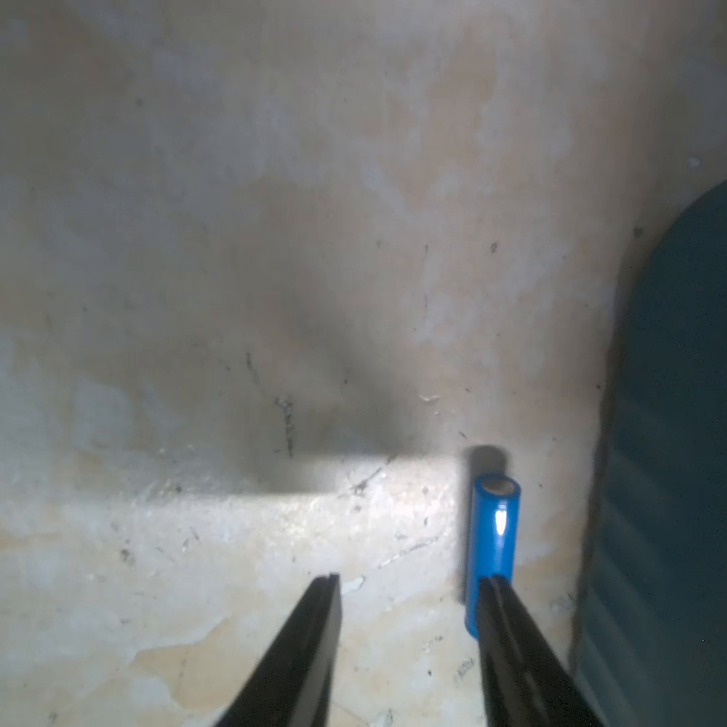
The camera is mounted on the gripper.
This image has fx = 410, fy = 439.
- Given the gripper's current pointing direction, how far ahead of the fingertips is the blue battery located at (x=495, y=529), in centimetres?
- 2.2 cm more.
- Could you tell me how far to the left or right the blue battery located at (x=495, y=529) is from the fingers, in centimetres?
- Roughly 2.1 cm right for the blue battery located at (x=495, y=529).
